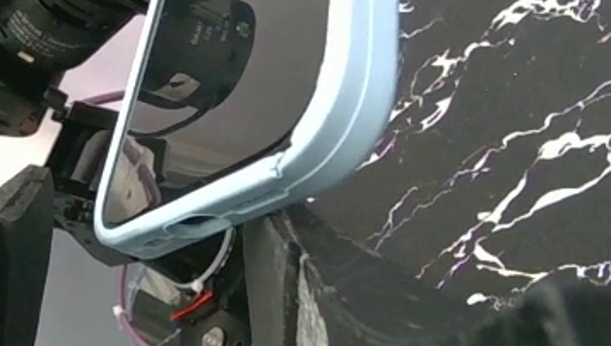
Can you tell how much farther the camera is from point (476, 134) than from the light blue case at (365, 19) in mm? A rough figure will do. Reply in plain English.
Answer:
328 millimetres more distance.
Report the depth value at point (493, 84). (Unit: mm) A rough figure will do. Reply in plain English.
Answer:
About 438 millimetres.
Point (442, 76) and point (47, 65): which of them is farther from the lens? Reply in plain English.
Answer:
It's point (442, 76).
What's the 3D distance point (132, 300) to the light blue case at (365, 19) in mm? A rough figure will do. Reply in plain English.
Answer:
My estimate is 530 millimetres.
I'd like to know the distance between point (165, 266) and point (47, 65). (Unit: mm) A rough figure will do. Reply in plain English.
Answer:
229 millimetres or so.
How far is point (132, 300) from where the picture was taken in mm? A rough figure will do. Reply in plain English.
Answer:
595 millimetres from the camera.
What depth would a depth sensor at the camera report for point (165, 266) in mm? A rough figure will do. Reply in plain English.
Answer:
The camera is 516 millimetres from point (165, 266).
